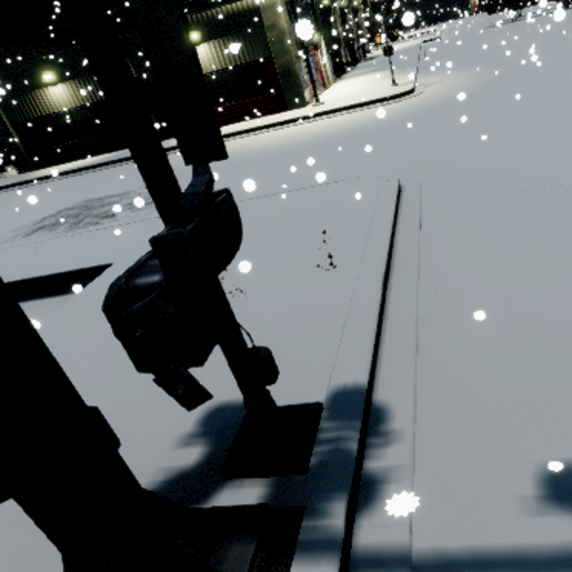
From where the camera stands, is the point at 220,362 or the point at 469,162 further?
the point at 469,162

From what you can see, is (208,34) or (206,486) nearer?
(206,486)

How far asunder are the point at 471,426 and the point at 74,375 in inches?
183

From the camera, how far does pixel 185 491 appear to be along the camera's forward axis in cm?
390

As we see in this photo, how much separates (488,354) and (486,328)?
0.46 metres

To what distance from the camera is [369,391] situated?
14.4 feet

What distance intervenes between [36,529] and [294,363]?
244 centimetres

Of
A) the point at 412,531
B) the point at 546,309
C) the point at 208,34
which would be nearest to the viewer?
the point at 412,531

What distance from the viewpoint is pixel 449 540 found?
302cm

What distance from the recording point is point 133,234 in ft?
37.8

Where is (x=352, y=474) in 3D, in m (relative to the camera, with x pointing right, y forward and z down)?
(0.49, 3.46, 1.36)

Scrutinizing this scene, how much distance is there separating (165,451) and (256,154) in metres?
14.8

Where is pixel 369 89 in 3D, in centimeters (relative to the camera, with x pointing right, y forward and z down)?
(420, 2398, -947)

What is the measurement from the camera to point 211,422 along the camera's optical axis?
457cm

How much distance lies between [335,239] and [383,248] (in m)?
1.11

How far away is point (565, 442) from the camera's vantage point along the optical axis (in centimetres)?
333

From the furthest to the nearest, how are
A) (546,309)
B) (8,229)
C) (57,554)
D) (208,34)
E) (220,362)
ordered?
(208,34) > (8,229) > (220,362) > (546,309) > (57,554)

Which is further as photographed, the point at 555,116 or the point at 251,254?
the point at 555,116

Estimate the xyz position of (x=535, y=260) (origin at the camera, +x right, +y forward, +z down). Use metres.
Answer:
(3.14, 5.76, -0.32)

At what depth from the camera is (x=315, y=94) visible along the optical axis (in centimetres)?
2362

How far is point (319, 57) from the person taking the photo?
30.1 m

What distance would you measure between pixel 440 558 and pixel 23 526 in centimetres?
324

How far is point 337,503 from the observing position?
326cm
